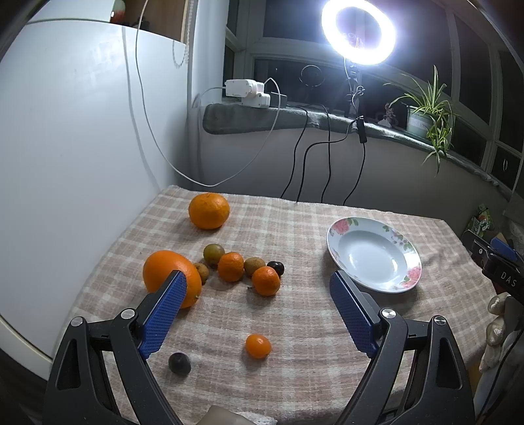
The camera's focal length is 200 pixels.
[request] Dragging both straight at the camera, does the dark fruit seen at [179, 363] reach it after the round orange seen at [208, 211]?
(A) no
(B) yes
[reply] (A)
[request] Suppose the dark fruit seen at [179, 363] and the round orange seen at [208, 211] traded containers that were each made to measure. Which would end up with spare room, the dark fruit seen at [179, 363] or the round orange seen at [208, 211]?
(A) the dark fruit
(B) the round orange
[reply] (A)
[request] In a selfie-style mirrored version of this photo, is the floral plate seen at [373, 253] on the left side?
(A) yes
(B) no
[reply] (A)
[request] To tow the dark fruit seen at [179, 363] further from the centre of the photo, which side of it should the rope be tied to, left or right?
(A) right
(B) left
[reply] (B)
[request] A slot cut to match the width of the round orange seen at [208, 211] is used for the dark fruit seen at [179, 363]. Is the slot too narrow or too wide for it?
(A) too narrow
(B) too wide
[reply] (B)
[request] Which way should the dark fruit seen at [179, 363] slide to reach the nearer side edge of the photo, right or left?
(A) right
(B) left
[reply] (B)
